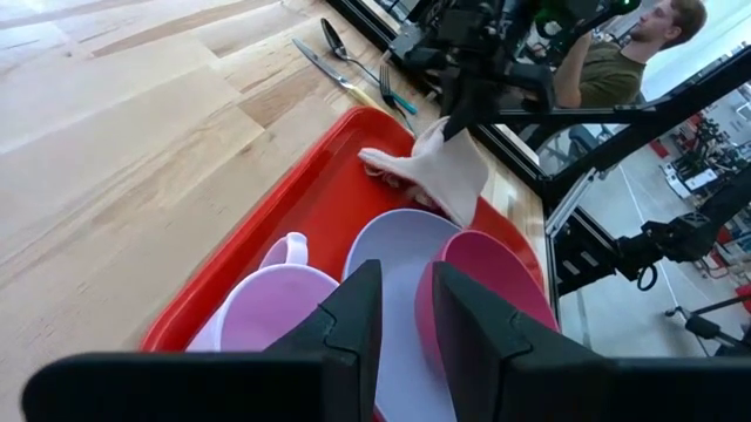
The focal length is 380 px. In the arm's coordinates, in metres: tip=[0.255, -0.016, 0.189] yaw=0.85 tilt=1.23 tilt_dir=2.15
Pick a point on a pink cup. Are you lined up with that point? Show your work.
Pink cup: at (481, 257)
Spot straight below the gripper: below the picture
Error right in the picture ≈ 0.197 m
Error up in the picture ≈ 0.174 m
Picture right, in the arm's axes = (cos(yaw), sin(yaw)) = (cos(0.85), sin(0.85)) = (0.660, 0.751)
Picture up, in the arm's axes = (-sin(yaw), cos(yaw)) = (-0.751, 0.660)
Move = error right × picture right + error up × picture up = 0.197 × (0.660, 0.751) + 0.174 × (-0.751, 0.660) = (-0.001, 0.263) m
New position = tip + move = (0.255, -0.016) + (-0.001, 0.263) = (0.254, 0.247) m
Length of the move = √((-0.001)² + 0.263²) = 0.263 m
Lined up (within 0.02 m)? 0.263 ≥ 0.02, so no
